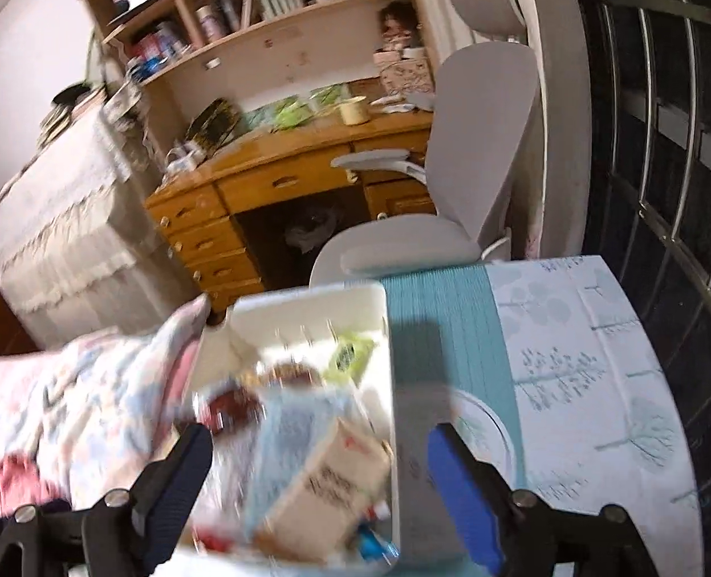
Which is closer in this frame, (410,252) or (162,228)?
(410,252)

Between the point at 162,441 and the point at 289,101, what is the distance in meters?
1.42

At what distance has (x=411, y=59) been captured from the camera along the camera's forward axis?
1134mm

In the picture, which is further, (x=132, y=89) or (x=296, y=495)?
(x=132, y=89)

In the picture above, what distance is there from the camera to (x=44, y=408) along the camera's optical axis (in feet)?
2.19

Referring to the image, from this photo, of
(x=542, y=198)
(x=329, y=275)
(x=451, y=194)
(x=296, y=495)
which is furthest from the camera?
(x=329, y=275)

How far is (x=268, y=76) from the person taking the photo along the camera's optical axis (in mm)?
1317

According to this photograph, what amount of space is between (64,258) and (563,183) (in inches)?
73.23

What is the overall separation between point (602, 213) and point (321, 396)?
0.75 metres

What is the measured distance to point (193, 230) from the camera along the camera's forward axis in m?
1.26

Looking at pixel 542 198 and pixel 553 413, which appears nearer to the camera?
pixel 553 413

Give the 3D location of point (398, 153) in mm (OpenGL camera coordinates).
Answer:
(135, 405, -987)

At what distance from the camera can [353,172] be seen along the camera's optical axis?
1072 mm

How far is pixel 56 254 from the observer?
121.5 cm

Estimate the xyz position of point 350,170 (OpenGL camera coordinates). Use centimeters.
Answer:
(-1.0, 37.6, -106.8)

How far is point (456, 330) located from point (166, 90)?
163.9cm

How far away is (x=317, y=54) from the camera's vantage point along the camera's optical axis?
1.25 metres

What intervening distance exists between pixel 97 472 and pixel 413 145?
120.5 cm

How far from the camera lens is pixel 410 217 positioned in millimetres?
1043

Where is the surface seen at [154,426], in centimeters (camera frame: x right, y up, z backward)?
(-40.3, -27.0, -57.7)

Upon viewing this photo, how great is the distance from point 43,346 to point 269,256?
1859 millimetres

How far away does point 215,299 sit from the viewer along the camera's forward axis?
4.973 ft

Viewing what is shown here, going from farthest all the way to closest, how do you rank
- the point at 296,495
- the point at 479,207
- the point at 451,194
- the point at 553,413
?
the point at 451,194
the point at 479,207
the point at 553,413
the point at 296,495
